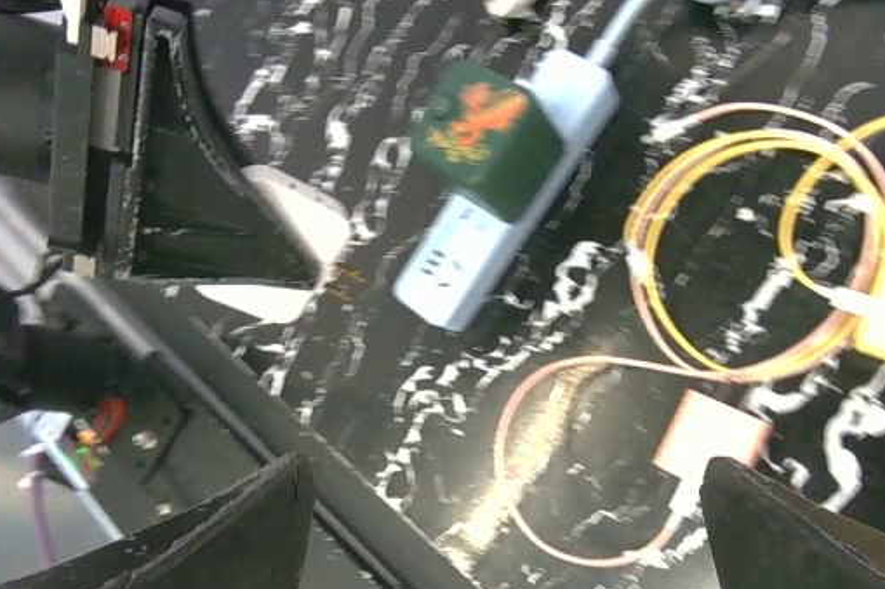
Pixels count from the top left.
### Tell me the width of the green block in the real world.
2.8 in

